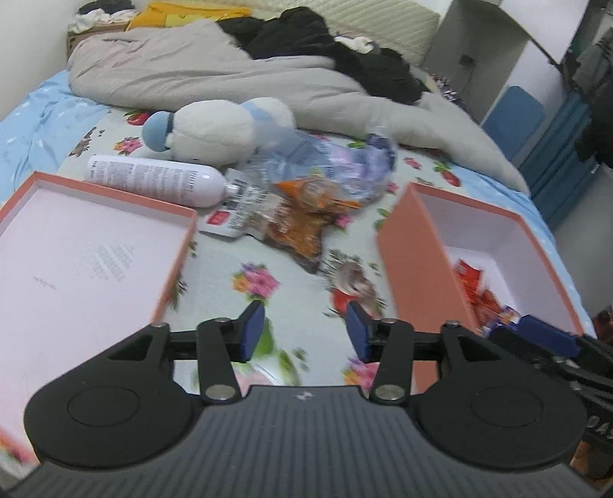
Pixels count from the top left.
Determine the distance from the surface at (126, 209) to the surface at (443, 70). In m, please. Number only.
2.238

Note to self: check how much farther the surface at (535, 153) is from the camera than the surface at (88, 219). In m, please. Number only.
1.452

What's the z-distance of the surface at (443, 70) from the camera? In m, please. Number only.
1.694

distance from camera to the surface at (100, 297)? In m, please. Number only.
0.261

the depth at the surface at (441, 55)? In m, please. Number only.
1.603

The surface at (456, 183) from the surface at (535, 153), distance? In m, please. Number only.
1.969

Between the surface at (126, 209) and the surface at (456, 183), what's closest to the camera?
surface at (126, 209)

